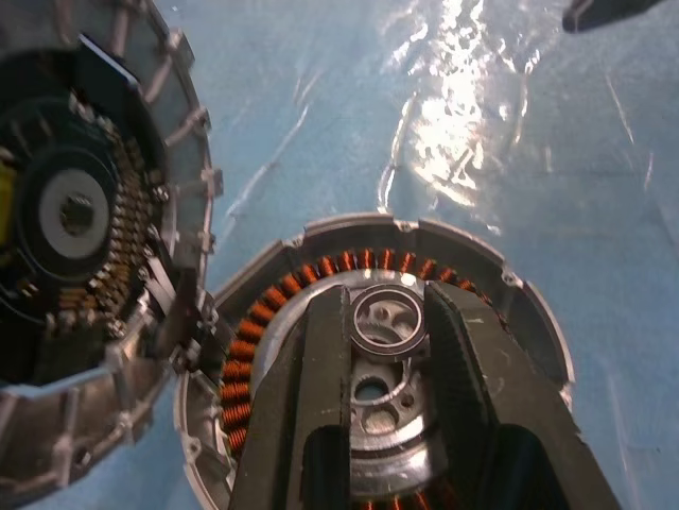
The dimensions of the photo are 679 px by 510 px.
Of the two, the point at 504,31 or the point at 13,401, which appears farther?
the point at 504,31

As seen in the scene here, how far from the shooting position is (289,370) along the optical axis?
73 mm

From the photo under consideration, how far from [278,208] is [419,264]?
3.36 inches

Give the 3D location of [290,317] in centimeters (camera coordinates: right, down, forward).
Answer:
(-1.4, 1.6, 11.7)

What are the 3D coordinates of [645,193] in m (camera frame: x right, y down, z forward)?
(0.119, -0.025, 0.163)

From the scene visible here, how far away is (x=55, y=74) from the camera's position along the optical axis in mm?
70

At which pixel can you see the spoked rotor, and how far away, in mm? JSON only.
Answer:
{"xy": [388, 324], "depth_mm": 107}

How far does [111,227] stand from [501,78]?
220 mm

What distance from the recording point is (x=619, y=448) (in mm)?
109

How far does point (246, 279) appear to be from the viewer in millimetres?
123

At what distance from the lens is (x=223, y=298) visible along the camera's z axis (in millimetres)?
120

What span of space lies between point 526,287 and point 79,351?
0.327 feet

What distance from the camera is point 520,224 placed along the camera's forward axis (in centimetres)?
16.2

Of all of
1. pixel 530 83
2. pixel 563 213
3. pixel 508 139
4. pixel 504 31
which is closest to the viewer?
pixel 563 213

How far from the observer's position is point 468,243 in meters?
0.115

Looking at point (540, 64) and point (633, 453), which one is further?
point (540, 64)

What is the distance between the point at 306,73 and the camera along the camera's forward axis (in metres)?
0.263

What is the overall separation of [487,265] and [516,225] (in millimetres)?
58
